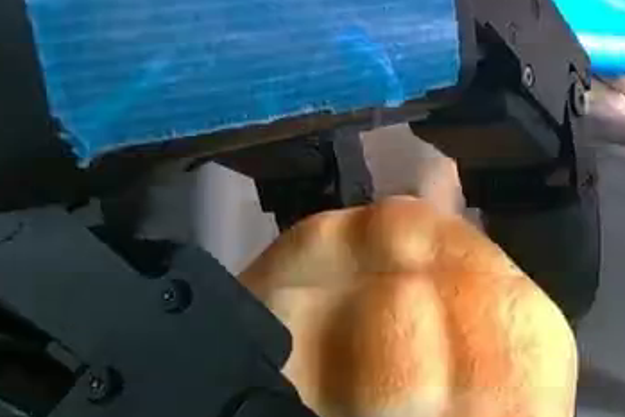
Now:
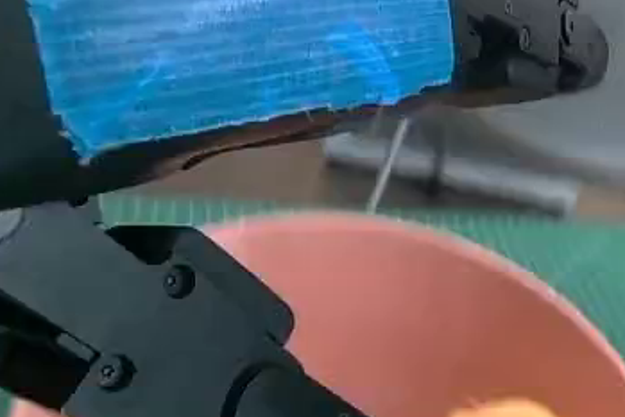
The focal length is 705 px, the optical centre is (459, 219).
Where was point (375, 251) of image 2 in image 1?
out of view
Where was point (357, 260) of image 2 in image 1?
out of view
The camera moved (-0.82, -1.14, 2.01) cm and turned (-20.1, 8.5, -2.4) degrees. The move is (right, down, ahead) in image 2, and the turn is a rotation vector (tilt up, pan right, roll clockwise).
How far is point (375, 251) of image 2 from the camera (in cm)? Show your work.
In image 1: out of view, so can't triangulate
Depth by eye ~ 29.9 cm
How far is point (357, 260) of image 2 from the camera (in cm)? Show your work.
In image 1: out of view, so can't triangulate
Depth by eye ~ 29.8 cm
